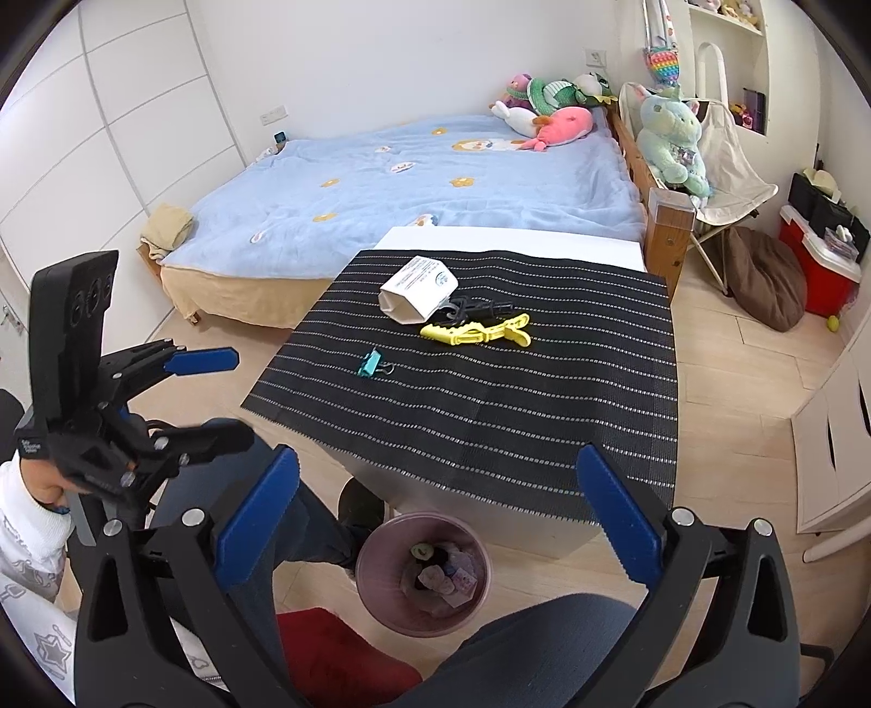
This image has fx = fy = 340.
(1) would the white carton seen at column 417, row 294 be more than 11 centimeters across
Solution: no
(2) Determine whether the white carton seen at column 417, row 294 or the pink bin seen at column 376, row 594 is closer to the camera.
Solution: the white carton
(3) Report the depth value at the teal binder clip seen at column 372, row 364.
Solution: 32.7 centimeters
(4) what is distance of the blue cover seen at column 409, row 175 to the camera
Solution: 92.0 centimeters
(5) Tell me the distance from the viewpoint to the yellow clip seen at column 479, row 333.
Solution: 31.2 centimeters
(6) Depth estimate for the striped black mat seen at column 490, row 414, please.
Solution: 27.0 centimeters
